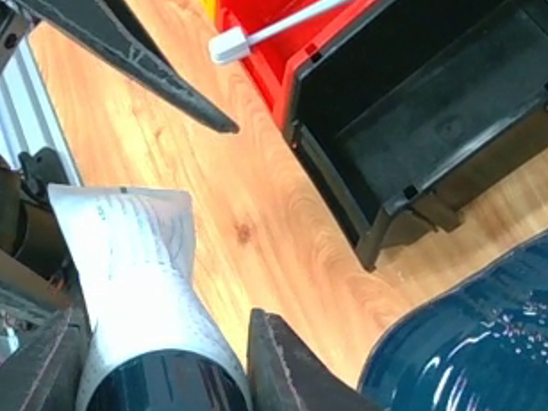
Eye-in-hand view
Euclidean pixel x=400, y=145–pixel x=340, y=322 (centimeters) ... 12.5
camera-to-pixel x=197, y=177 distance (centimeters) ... 61.6
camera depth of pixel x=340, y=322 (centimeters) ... 52.2
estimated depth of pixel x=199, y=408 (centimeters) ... 10.5
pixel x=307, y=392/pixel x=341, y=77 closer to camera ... pixel x=307, y=392
